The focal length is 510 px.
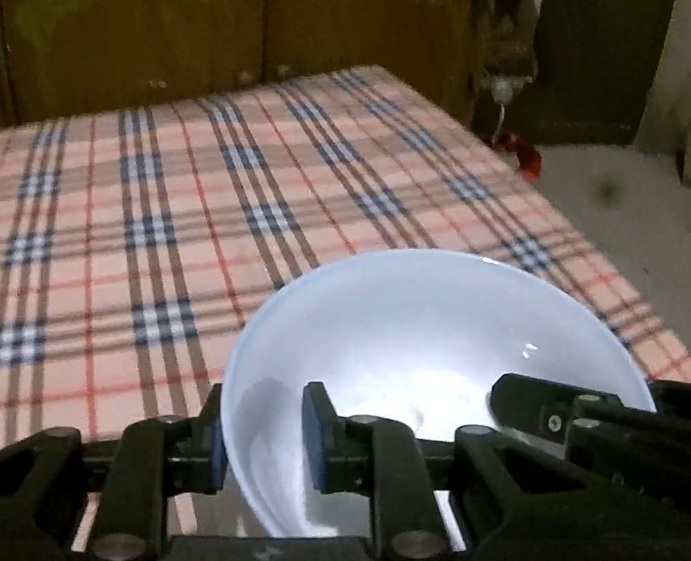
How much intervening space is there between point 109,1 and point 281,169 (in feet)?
1.235

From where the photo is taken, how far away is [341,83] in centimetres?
68.6

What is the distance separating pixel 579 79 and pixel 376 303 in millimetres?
1867

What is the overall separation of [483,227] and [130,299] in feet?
0.999

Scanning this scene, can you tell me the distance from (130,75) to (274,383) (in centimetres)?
64.6

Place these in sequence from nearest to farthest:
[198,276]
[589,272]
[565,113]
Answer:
[198,276], [589,272], [565,113]

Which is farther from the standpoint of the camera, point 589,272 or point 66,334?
point 589,272

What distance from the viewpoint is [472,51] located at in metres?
0.813

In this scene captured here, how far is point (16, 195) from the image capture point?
39.2 centimetres

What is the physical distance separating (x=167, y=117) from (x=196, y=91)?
0.605 feet

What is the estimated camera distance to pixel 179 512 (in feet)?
0.724

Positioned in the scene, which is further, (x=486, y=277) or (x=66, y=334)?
(x=66, y=334)

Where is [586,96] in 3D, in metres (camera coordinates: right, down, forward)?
(0.953, -0.697, 1.719)

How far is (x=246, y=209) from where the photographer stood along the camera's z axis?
422mm

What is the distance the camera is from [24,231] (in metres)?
0.358

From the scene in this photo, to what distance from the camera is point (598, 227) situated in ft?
4.647

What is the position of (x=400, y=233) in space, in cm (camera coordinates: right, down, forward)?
(4.7, -3.9, 42.4)

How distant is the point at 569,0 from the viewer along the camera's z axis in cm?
139.3

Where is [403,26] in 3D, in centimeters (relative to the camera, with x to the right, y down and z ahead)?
(10.3, -40.5, 73.9)

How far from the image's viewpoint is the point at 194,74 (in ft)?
2.202

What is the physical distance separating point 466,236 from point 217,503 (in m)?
0.304

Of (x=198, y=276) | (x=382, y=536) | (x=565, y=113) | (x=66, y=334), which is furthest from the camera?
(x=565, y=113)

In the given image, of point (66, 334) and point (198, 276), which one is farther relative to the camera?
point (198, 276)
